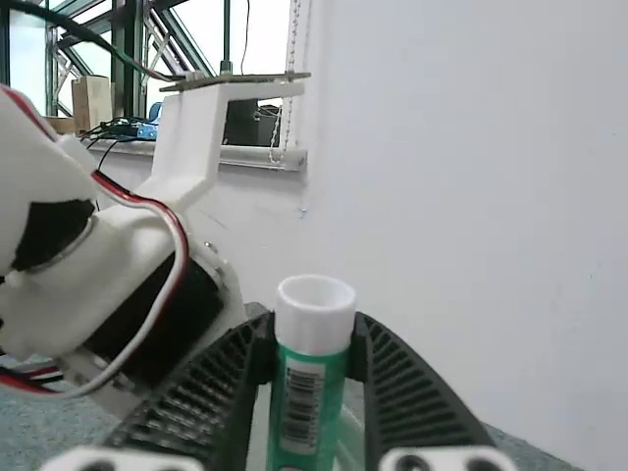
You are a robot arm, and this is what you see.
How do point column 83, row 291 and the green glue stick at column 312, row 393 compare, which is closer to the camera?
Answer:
the green glue stick at column 312, row 393
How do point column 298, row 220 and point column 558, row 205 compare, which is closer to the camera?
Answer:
point column 558, row 205
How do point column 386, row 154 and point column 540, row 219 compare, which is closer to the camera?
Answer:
point column 540, row 219
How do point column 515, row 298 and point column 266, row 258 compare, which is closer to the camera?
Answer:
point column 515, row 298
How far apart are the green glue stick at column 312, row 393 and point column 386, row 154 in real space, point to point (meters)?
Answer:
about 0.499 meters
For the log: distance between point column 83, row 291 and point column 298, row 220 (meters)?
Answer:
about 0.572 meters
